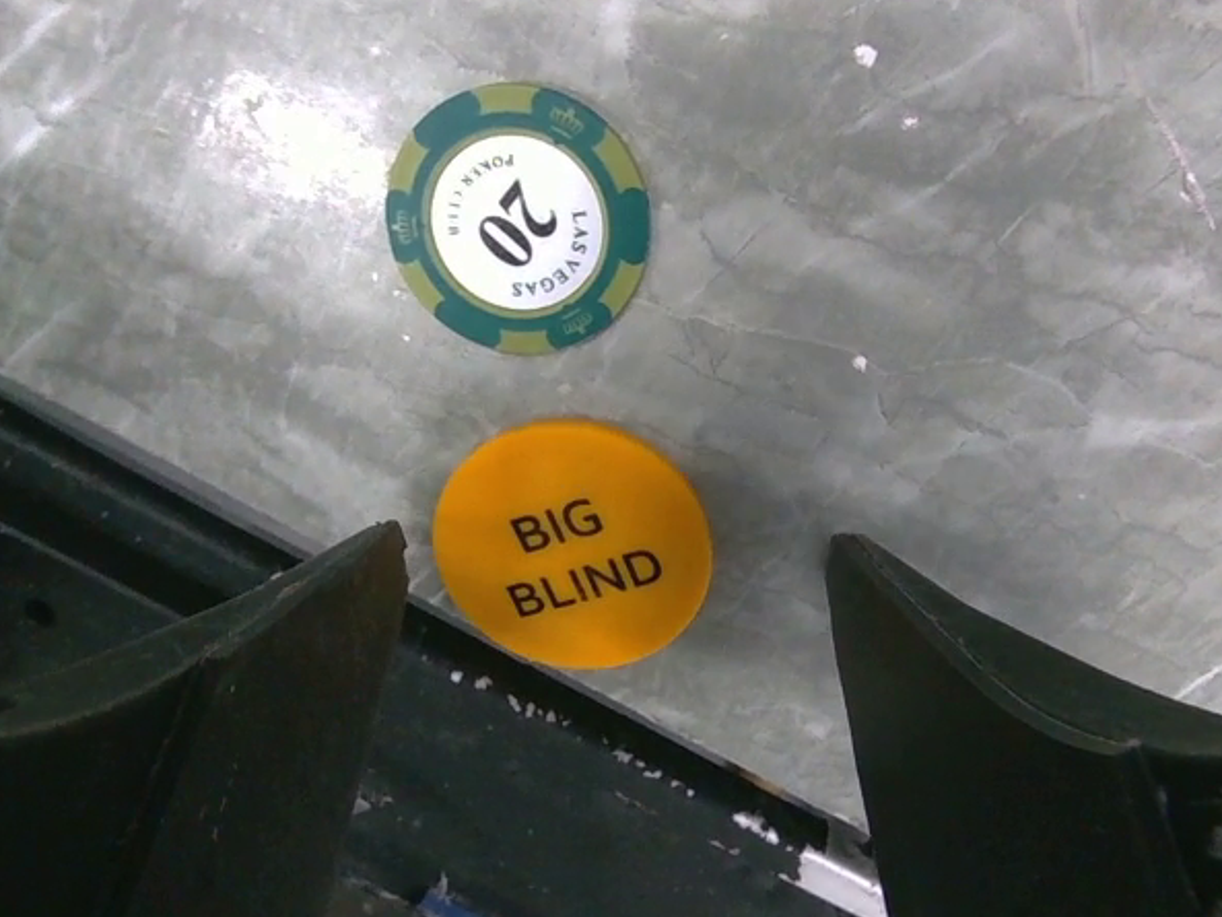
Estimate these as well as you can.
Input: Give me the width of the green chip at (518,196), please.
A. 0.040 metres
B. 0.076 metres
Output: A
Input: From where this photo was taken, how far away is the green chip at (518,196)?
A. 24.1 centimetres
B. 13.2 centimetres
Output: B
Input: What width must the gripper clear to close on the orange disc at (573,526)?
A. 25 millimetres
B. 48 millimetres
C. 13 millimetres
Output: B
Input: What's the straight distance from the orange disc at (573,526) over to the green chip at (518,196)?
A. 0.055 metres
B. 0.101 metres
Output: A
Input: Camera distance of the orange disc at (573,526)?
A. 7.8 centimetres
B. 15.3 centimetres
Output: B
